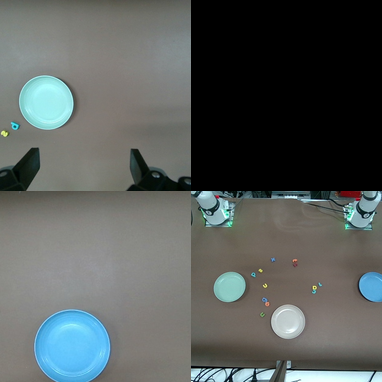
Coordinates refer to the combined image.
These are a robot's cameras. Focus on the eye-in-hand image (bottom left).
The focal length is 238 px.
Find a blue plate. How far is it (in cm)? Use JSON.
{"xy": [72, 347], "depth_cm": 63.2}
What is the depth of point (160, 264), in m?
0.63
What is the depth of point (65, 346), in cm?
63.3
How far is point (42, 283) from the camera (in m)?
0.64
